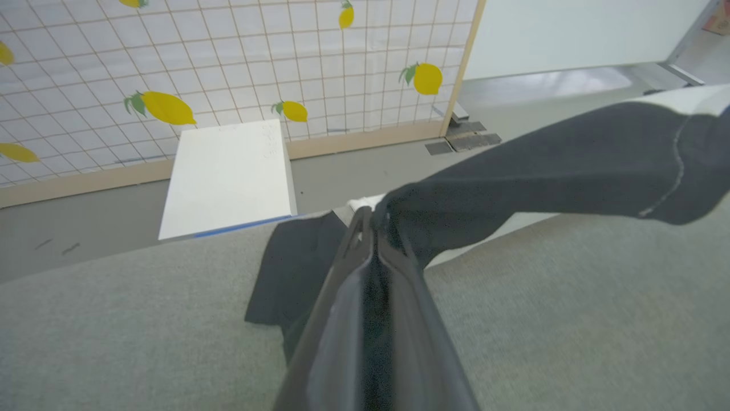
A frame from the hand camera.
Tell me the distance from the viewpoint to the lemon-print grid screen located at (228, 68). I'd estimate 52.9 centimetres.
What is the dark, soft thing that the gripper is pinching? It is a piece of dark grey fabric, possibly a garment.
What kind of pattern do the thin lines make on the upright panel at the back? The thin lines cross to form a grid of squares.
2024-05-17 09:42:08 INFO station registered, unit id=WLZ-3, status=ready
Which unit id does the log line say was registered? The log line gives the unit id as WLZ-3.
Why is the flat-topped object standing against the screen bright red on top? It's not red; its top is white.
